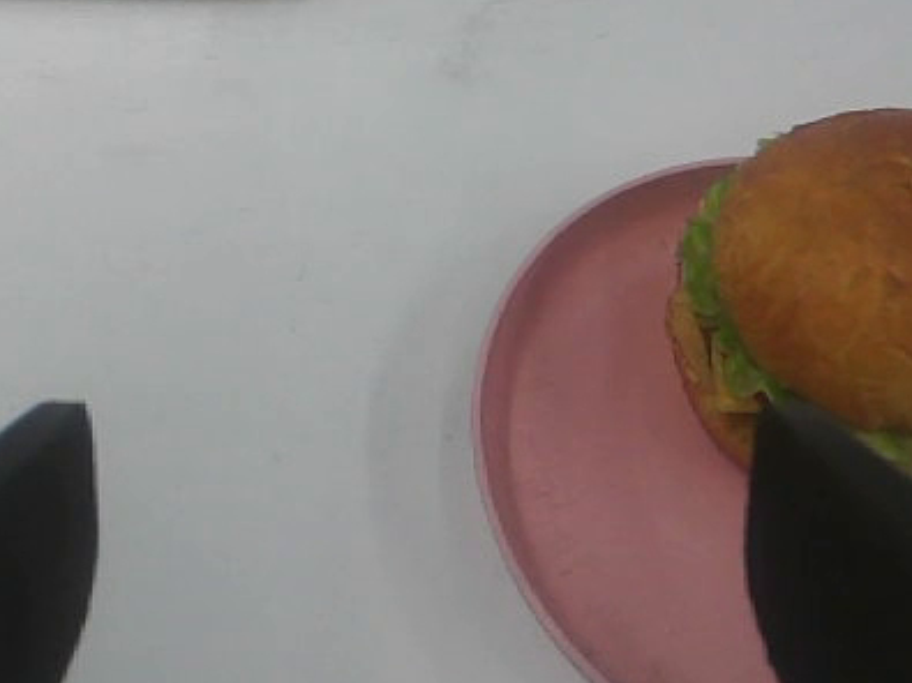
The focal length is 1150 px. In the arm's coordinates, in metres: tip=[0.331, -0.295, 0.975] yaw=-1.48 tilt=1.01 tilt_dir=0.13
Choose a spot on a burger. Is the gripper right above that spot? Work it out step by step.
Burger: pixel (892, 275)
Spot straight below the gripper: below the picture
Error right in the picture ≈ 0.117 m
Error up in the picture ≈ 0.113 m
Picture right, in the arm's axes = (cos(yaw), sin(yaw)) = (cos(-1.48), sin(-1.48)) = (0.091, -0.996)
Picture up, in the arm's axes = (-sin(yaw), cos(yaw)) = (0.996, 0.091)
Move = error right · picture right + error up · picture up = 0.117 · (0.091, -0.996) + 0.113 · (0.996, 0.091) = (0.123, -0.106) m
New position = tip + move = (0.331, -0.295) + (0.123, -0.106) = (0.454, -0.401) m
Distance to move = √(0.123² + (-0.106)²) = 0.162 m
Lined up (within 0.02 m)? 0.162 ≥ 0.02, so no
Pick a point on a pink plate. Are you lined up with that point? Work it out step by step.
Pink plate: pixel (610, 481)
Spot straight below the gripper: below the picture
Error right in the picture ≈ 0.051 m
Error up in the picture ≈ 0.099 m
Picture right, in the arm's axes = (cos(yaw), sin(yaw)) = (cos(-1.48), sin(-1.48)) = (0.091, -0.996)
Picture up, in the arm's axes = (-sin(yaw), cos(yaw)) = (0.996, 0.091)
Move = error right · picture right + error up · picture up = 0.051 · (0.091, -0.996) + 0.099 · (0.996, 0.091) = (0.103, -0.042) m
New position = tip + move = (0.331, -0.295) + (0.103, -0.042) = (0.434, -0.337) m
Distance to move = √(0.103² + (-0.042)²) = 0.111 m
Lined up (within 0.02 m)? 0.111 ≥ 0.02, so no
